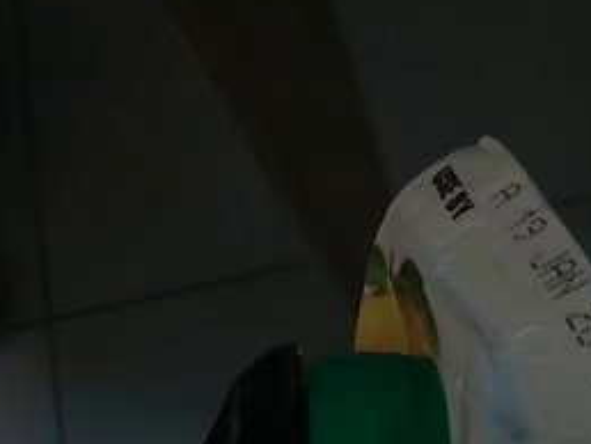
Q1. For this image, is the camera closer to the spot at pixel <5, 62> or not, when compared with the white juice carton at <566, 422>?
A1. no

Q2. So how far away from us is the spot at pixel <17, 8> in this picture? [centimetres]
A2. roughly 81.3 cm

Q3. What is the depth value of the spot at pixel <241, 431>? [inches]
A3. roughly 3.3 in

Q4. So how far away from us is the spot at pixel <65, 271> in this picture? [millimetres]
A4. roughly 725 mm

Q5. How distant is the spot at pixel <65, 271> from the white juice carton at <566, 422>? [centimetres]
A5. roughly 68.2 cm

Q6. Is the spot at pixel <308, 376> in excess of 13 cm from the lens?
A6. no

